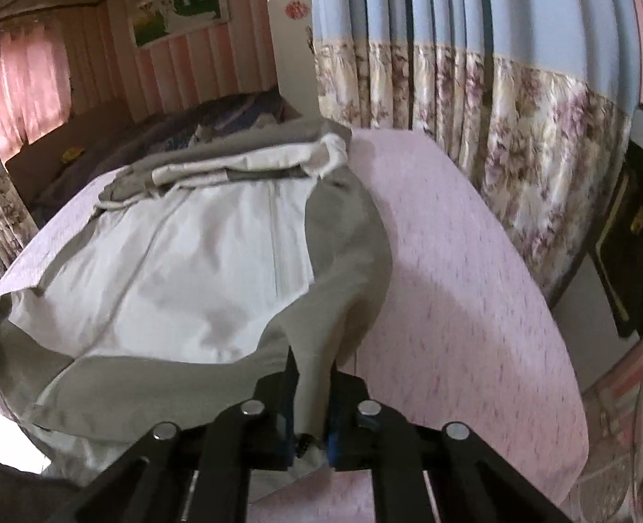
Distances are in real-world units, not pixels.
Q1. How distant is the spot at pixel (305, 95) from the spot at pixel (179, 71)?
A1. 5.7 feet

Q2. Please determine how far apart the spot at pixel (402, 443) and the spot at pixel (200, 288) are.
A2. 0.8 feet

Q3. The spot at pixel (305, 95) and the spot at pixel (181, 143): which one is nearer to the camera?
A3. the spot at pixel (181, 143)

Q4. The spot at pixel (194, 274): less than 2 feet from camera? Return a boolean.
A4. true

